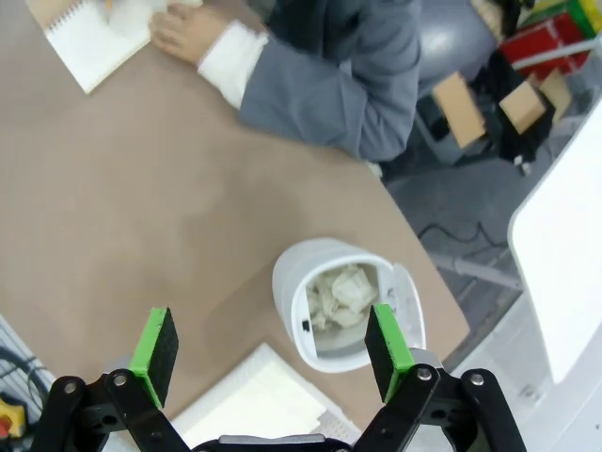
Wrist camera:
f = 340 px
Q: Please determine how far apart point (451, 128) and the white bin near (324, 306) are. Roughly is fine. Spell it out.
A: Eighty-eight centimetres
Q: closer to camera: point (507, 210) or point (451, 128)?
A: Point (451, 128)
Q: What's the camera depth reading for point (192, 173)? Roughly is fine. Spell it out.
A: Forty-three centimetres
Q: How far off is the white bin near (324, 306) from whoever took this picture? Roughly is fine. Spell it out.
A: Forty-five centimetres
